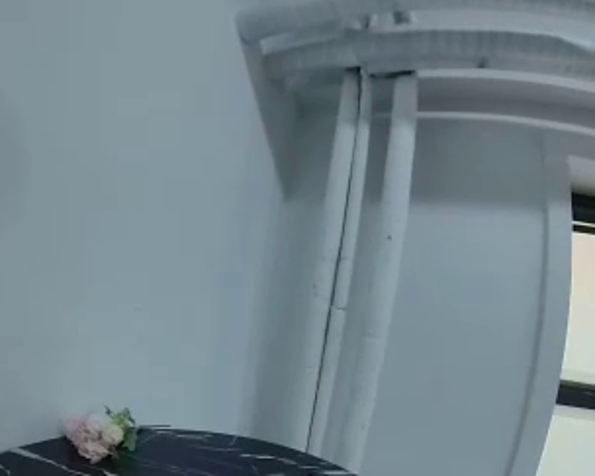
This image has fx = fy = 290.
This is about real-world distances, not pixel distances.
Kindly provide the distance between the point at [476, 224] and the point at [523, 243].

7.7 inches.

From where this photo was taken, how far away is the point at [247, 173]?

45.3 inches.

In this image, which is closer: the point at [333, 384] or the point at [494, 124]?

The point at [333, 384].

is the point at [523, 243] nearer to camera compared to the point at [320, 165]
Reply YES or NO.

YES.

